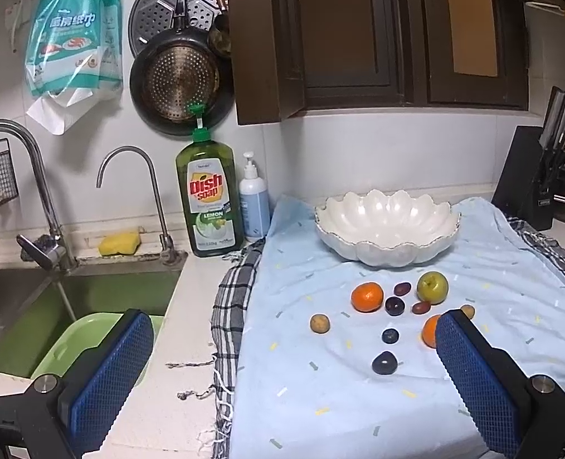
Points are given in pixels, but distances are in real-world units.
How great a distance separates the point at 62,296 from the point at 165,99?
1.661 ft

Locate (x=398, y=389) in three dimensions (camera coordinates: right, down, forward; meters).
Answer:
(0.123, 0.173, 0.324)

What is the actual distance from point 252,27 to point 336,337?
414mm

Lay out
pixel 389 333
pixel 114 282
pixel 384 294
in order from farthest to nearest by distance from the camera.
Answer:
pixel 114 282 → pixel 384 294 → pixel 389 333

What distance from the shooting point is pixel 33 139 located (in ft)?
1.874

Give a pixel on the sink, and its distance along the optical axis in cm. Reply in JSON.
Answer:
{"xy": [37, 313], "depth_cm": 58.2}

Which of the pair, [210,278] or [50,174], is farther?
[50,174]

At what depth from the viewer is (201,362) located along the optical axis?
0.403m

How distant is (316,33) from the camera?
2.486 feet

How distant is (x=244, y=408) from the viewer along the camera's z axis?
32.9cm

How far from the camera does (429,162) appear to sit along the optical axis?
2.466 feet

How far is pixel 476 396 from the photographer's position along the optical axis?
78 mm

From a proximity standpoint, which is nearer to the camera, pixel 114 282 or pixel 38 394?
pixel 38 394

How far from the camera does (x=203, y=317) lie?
0.494 metres

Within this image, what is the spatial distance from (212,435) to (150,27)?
718 mm

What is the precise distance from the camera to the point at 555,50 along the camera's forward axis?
618 mm

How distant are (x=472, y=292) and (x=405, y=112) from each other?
0.436 meters

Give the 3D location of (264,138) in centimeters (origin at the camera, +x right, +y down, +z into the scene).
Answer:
(-3.8, -19.2, 70.8)
